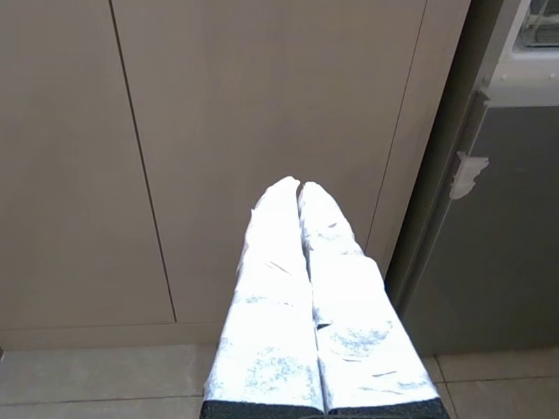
The tiled floor at pixel (104, 397) from the point at (25, 343), distance (mm)? -> 266 mm
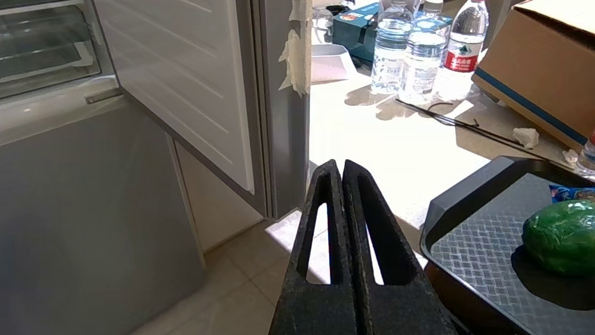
The glossy green pepper at pixel (572, 237) from the blue snack packet at pixel (594, 196), distance (mm)? -> 114 mm
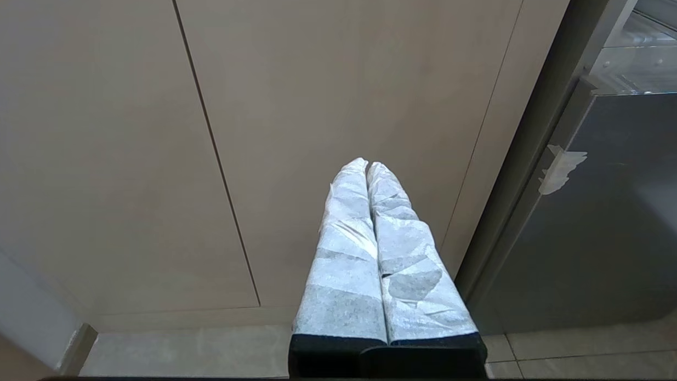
The cupboard door at pixel (312, 101) from the point at (258, 259), distance (mm)? -> 426 mm
